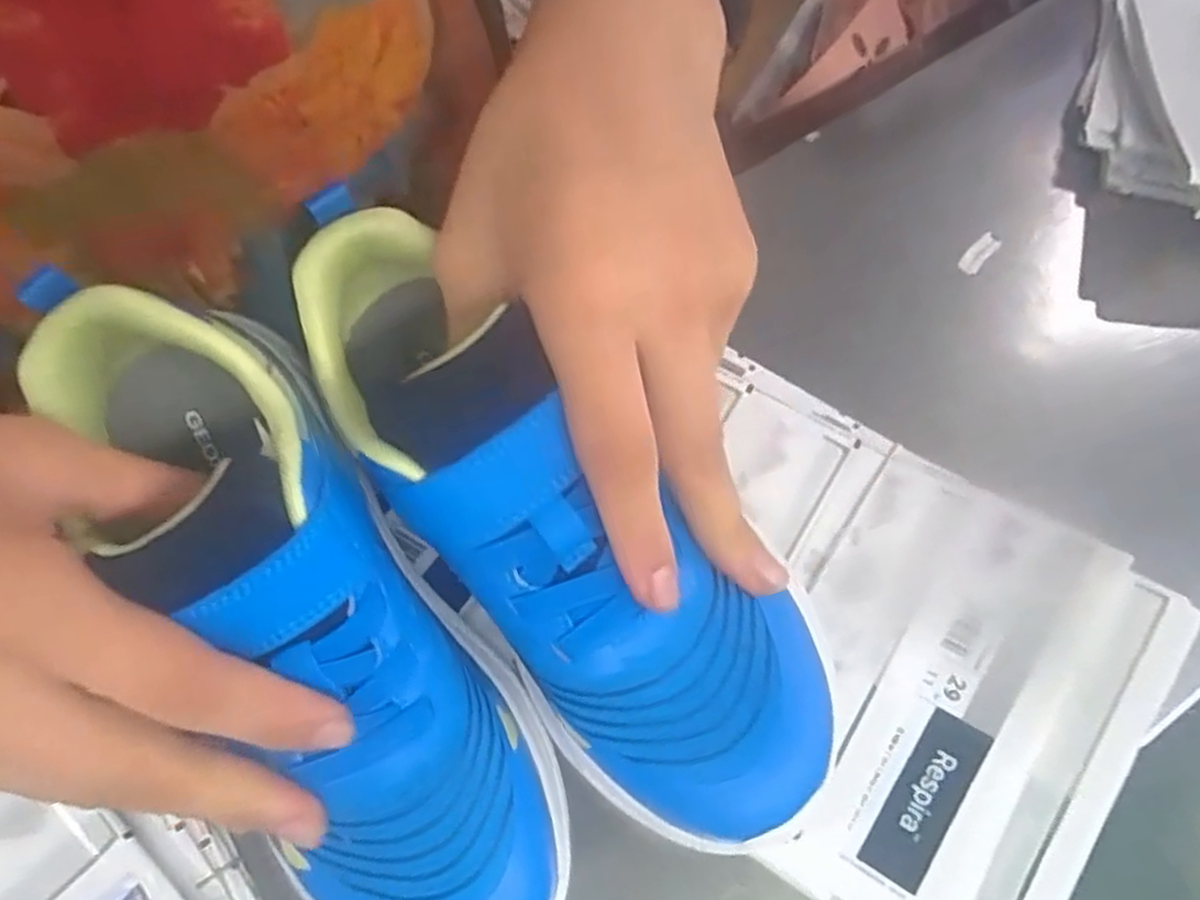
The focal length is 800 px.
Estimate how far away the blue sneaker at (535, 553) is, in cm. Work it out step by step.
Edge pixels: (296, 259), (808, 805)
True span parallel to the image plane: about 21.5 cm
Apparent span = sqrt((808 - 296)^2 + (805 - 259)^2) = 749 px
Depth = focal length * true span / apparent span = 800 * 21.5 / 749 = 23.0 cm
